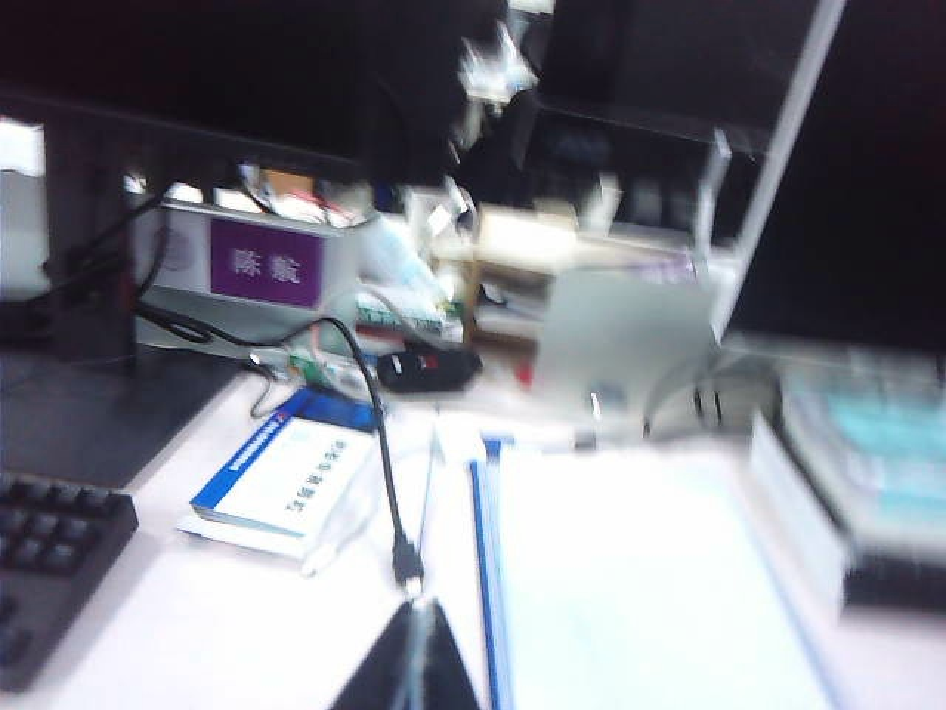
How far ahead, along the approach direction, is the black keyboard at (52, 570) from the gripper fingers?
22.9 centimeters
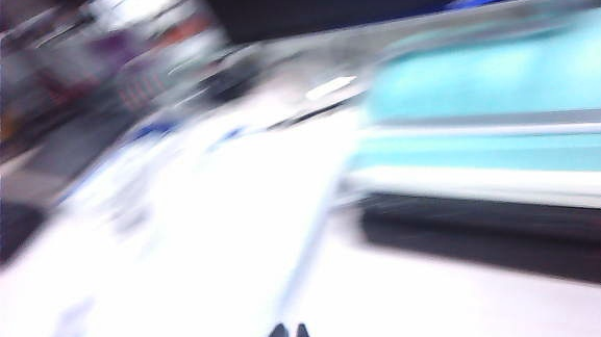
How far ahead, along the approach direction, is the books at (521, 158) from the gripper fingers?
23.5 centimeters
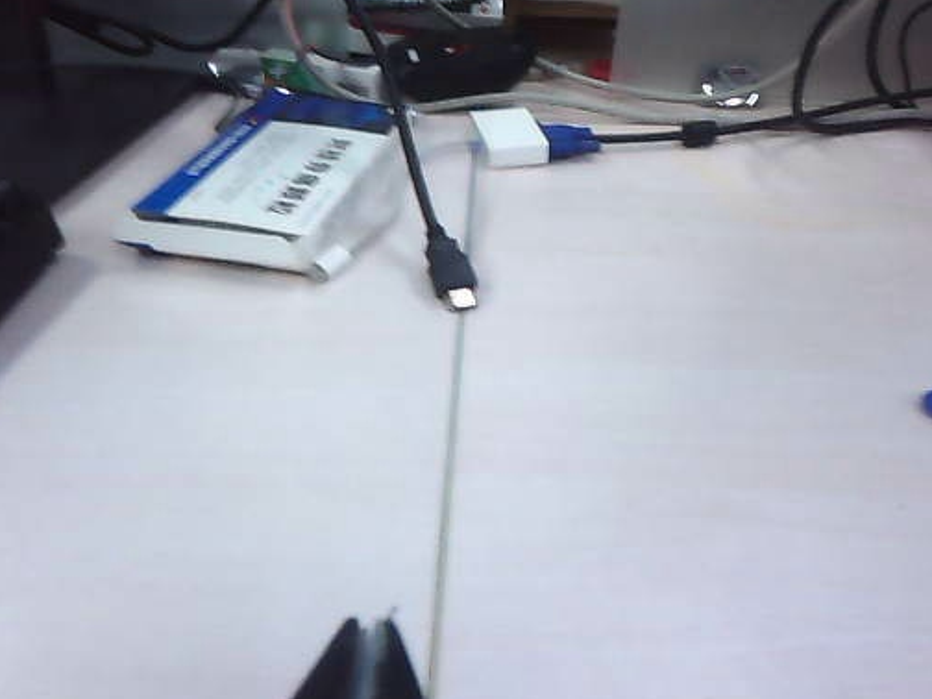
How far ahead, along the approach direction, is the booklet at (278, 193) from the gripper fingers?
35.2 centimeters
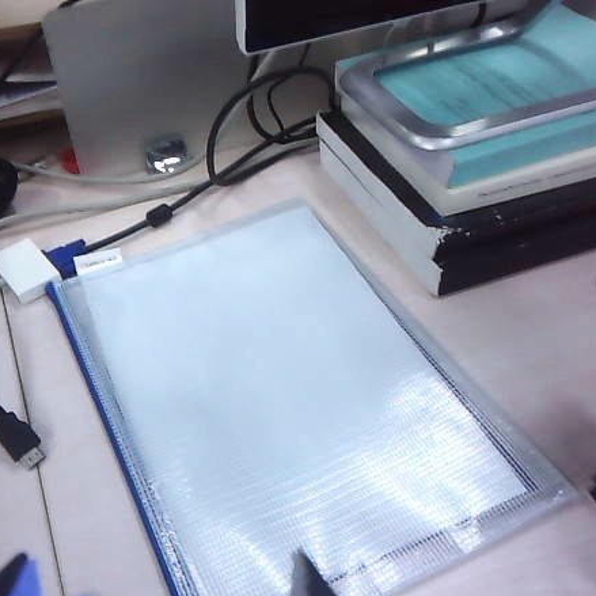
How far ahead, along the approach direction, is the zipper at (121, 445) from the gripper fingers?
25.4 centimeters
